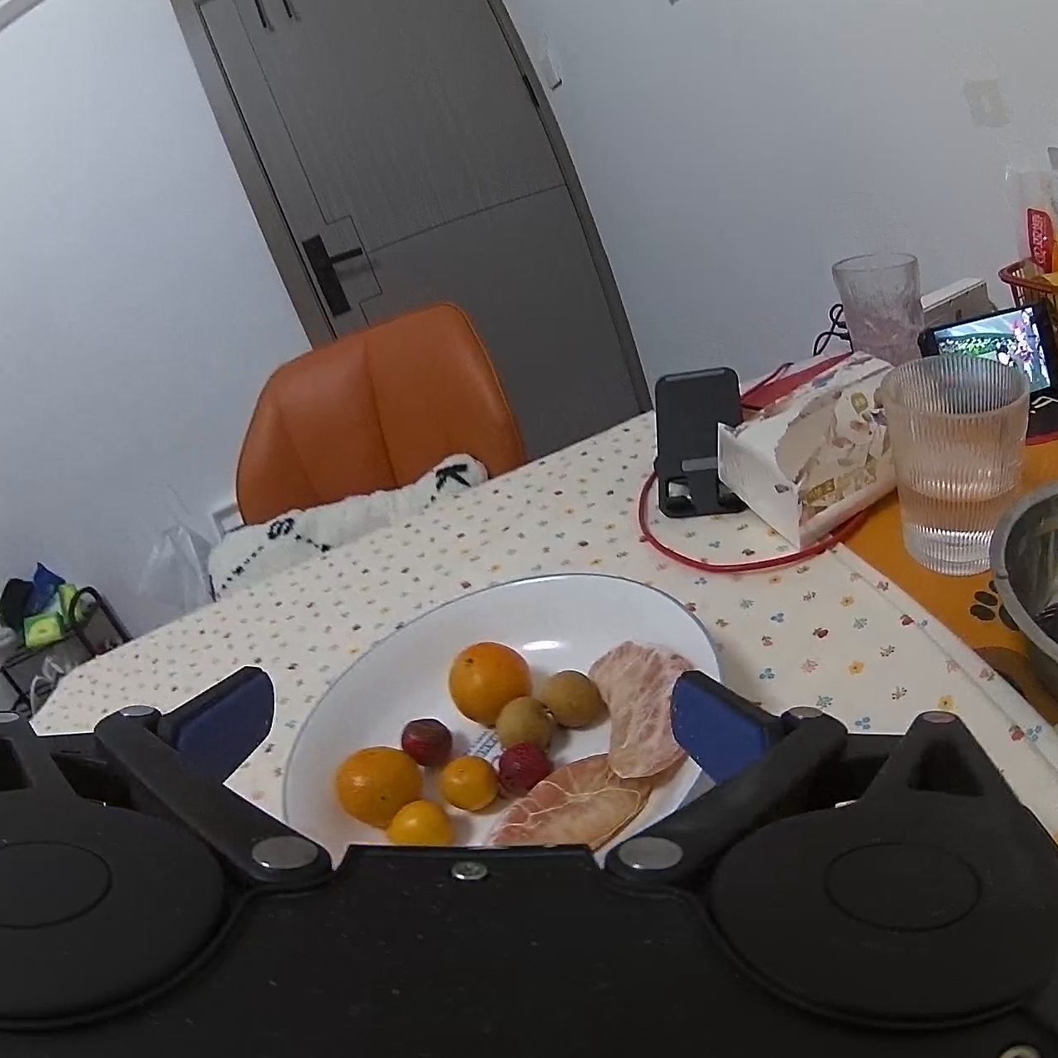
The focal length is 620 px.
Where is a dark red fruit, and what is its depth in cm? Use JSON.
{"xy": [427, 742], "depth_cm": 28.6}
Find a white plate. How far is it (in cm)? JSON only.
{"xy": [585, 600], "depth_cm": 32.8}
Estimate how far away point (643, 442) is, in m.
0.559
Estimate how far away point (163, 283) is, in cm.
154.5
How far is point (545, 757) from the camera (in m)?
0.257
